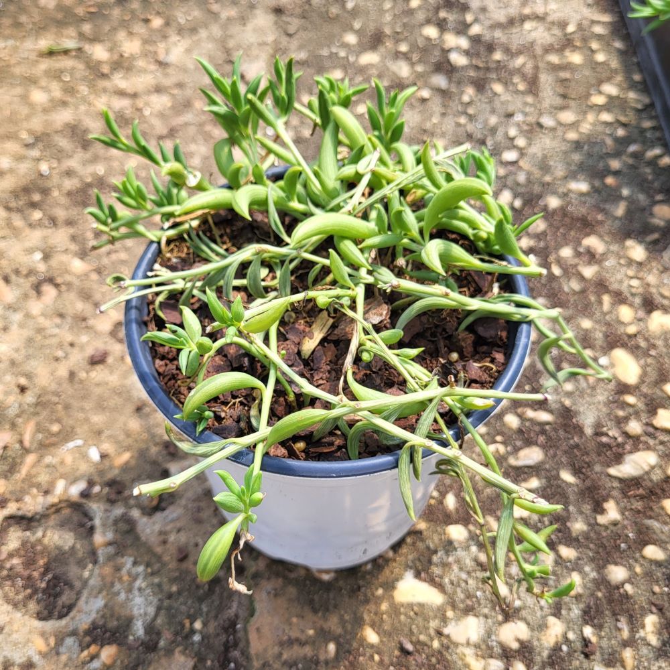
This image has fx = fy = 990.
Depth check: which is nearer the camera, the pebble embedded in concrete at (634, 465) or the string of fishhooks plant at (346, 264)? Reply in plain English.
It's the string of fishhooks plant.
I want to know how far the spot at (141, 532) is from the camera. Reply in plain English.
About 0.468 m from the camera.
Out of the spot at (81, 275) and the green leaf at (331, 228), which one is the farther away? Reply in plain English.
The spot at (81, 275).
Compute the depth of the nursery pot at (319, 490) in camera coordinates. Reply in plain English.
Roughly 0.366 m.
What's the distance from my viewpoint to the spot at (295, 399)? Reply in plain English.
The depth is 0.362 m.
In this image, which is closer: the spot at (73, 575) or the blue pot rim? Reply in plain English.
The blue pot rim, I think.
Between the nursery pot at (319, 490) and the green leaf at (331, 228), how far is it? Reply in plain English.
About 0.096 m.
